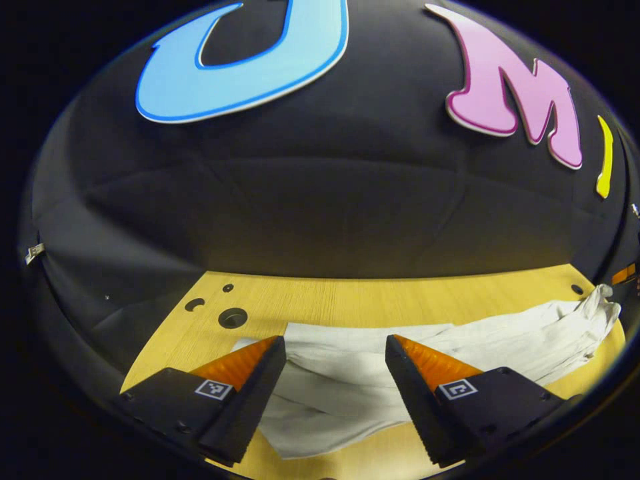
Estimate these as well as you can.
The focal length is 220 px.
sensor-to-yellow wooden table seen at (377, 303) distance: 35.7 centimeters
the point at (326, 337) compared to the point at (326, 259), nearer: the point at (326, 337)
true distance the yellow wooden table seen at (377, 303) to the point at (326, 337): 12.2 centimeters
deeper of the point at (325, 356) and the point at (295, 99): the point at (325, 356)
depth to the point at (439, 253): 33.4 centimeters
